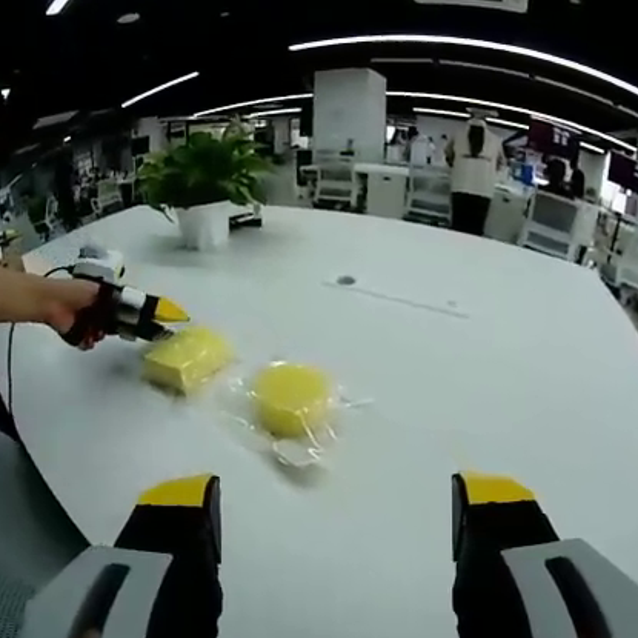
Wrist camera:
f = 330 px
The camera is separated from the thin white strip seen at (189, 76) by 351.0 centimeters.
The distance from the camera to the potted plant seen at (206, 176) comes out to 68.4 centimeters.
Edge to edge, the round yellow silicone block seen at (292, 394) spans 7.3 centimeters.
